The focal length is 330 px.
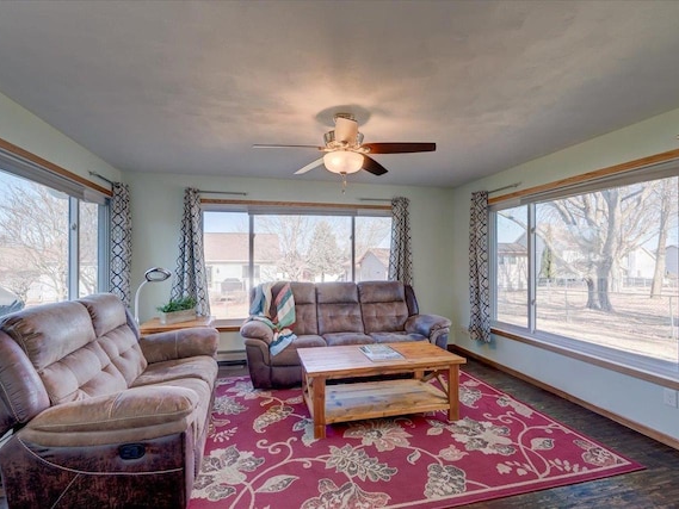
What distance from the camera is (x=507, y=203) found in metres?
4.01

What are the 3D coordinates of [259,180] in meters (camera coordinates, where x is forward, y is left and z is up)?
(4.40, 1.07, 0.99)

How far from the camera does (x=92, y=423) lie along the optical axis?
148cm

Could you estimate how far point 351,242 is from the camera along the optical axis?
15.6ft

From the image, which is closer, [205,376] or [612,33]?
[612,33]

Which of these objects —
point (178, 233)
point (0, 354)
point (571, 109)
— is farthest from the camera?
point (178, 233)

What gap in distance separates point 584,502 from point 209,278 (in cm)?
410

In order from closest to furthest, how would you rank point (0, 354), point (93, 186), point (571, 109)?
point (0, 354) < point (571, 109) < point (93, 186)

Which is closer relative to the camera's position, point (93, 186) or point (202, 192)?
point (93, 186)

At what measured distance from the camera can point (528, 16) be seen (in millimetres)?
1464

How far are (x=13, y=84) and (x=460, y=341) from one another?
17.3 ft

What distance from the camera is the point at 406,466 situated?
213 centimetres

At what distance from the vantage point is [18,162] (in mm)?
2314

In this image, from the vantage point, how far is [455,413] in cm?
272

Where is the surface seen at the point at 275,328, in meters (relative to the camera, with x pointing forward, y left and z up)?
(3.67, 0.72, -0.82)

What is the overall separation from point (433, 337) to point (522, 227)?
1.70 metres

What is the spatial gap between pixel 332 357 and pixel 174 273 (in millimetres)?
2477

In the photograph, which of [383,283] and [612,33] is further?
[383,283]

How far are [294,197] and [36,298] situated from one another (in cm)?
286

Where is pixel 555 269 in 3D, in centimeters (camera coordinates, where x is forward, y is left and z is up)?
(355, -230, -17)

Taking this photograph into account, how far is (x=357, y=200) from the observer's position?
4.72m

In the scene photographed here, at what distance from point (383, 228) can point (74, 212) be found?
3624mm

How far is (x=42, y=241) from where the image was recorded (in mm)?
2691
